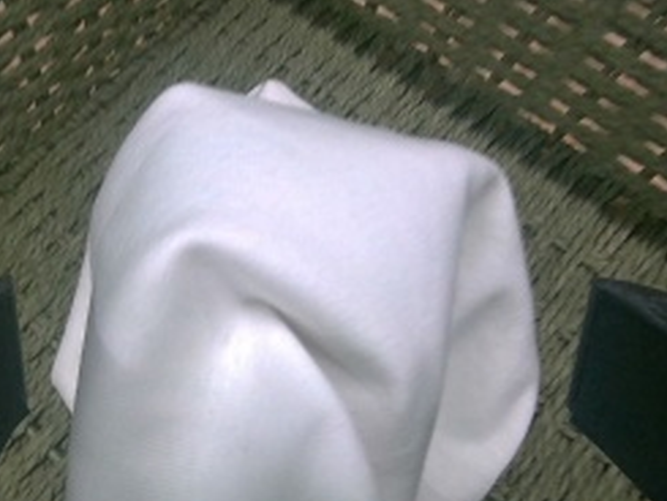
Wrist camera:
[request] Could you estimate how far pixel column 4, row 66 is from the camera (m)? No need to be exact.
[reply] about 0.16 meters
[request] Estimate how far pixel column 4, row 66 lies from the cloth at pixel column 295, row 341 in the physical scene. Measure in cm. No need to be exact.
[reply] about 13 centimeters
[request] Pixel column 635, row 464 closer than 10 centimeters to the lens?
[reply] yep
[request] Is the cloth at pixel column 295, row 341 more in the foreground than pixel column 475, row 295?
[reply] yep
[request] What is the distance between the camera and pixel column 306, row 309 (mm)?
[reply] about 96 millimeters
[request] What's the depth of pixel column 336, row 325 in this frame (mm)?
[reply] about 98 millimeters
